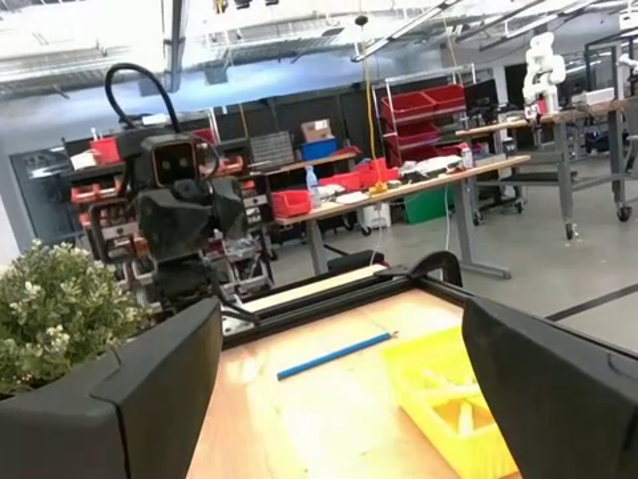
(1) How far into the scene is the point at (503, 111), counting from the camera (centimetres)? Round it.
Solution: 405 centimetres
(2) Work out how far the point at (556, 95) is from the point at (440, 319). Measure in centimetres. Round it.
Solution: 341 centimetres
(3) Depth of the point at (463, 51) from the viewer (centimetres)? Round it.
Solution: 554 centimetres
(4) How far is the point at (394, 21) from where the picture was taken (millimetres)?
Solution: 5140 millimetres
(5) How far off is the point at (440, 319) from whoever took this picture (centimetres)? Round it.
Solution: 60 centimetres
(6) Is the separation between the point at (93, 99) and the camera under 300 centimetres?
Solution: no
